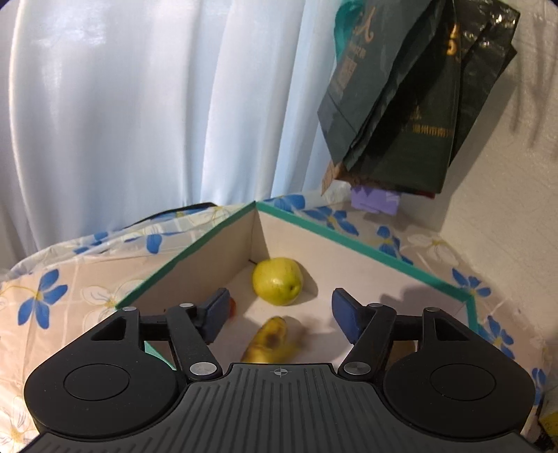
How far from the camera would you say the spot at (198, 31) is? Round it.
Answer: 0.30 m
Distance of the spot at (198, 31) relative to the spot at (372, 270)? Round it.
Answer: 0.42 m
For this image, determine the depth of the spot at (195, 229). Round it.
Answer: 0.42 m
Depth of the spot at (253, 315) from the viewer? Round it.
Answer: 0.31 m
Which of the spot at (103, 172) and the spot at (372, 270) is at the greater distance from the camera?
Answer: The spot at (103, 172)
